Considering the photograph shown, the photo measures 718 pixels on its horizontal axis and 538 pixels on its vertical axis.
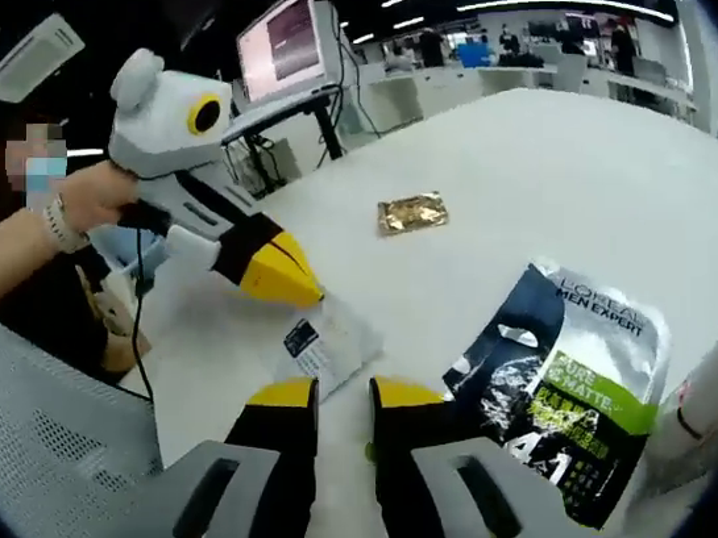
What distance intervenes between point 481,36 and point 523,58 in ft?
10.491

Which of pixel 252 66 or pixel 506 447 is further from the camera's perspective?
pixel 252 66

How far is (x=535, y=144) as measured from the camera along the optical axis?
0.314 metres

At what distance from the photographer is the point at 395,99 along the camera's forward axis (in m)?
3.110

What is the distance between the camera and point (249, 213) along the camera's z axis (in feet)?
0.574

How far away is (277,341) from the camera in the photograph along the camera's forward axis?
0.179m

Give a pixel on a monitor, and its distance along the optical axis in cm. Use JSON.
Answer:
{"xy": [283, 41], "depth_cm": 44.3}

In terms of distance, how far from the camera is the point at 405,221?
24.7 centimetres

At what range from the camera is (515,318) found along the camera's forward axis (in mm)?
137

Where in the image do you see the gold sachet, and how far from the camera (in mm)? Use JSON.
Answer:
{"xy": [413, 212], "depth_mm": 256}

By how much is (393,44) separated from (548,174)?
199.00 inches

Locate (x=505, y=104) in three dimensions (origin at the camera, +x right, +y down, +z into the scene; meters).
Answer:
(0.375, -0.405, 0.541)

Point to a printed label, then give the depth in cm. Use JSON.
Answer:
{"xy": [320, 343], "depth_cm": 16.9}

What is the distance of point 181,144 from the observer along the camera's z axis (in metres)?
0.130

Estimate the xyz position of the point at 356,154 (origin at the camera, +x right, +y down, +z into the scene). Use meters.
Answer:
(-0.003, -0.199, 0.458)

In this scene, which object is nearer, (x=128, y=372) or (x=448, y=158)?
(x=128, y=372)

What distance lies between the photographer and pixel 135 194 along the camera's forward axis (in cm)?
12.6

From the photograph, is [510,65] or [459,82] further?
[459,82]

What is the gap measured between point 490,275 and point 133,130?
0.788 feet

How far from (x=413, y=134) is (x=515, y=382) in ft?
1.568
